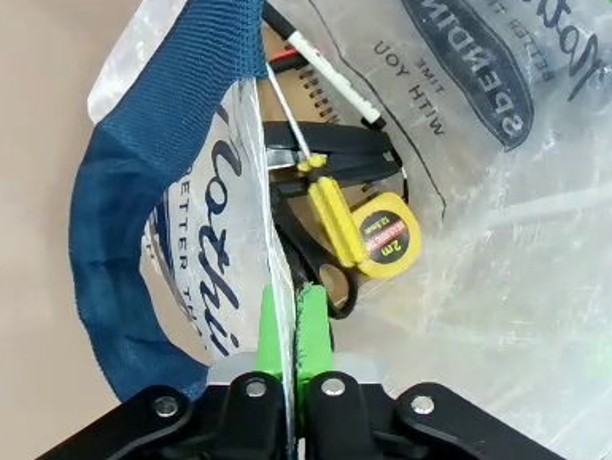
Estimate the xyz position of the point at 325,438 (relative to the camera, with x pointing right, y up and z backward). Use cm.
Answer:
(0.3, -3.7, -9.8)

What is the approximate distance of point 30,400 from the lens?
13.43 inches

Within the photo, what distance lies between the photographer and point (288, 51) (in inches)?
14.71

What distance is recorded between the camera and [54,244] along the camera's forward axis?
14.37 inches

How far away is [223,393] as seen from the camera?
11.6cm

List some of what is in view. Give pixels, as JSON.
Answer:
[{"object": "bag", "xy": [561, 198]}, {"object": "blue handle", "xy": [107, 252]}]

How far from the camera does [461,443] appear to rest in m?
0.097

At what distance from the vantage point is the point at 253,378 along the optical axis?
0.114 m

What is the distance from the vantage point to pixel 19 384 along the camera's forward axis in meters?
0.340

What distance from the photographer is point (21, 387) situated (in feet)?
1.117
